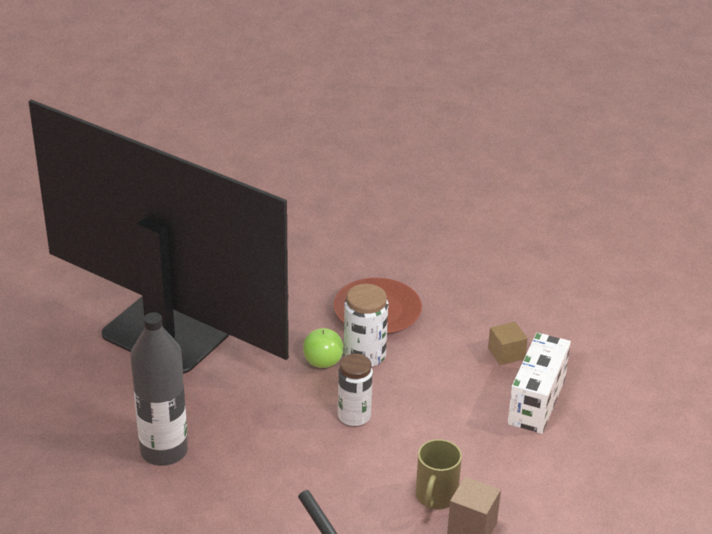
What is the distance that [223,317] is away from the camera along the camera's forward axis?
9.038ft

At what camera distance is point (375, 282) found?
9.896ft

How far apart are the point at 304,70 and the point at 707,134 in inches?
40.62

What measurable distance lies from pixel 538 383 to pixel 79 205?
954 mm

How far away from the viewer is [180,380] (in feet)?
8.24

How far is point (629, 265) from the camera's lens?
3102 millimetres

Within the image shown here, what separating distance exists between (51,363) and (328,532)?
0.76 metres

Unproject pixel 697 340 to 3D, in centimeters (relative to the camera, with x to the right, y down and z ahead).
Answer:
(69.1, 14.8, 290.9)

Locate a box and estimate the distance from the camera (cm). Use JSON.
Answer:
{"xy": [473, 508], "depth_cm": 242.0}

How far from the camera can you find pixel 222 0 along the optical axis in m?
4.03

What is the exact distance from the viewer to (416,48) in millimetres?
3832

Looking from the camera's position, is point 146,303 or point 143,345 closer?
point 143,345

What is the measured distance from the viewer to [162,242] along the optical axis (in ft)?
8.88

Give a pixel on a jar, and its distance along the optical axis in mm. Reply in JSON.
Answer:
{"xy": [366, 322], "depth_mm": 2745}

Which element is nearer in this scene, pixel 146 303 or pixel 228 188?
pixel 228 188

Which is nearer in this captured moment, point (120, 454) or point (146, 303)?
point (120, 454)

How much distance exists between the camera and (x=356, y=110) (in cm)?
357.7

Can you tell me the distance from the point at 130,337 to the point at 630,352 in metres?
1.00

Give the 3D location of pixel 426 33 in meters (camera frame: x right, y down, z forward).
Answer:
(0.192, -0.632, 3.898)
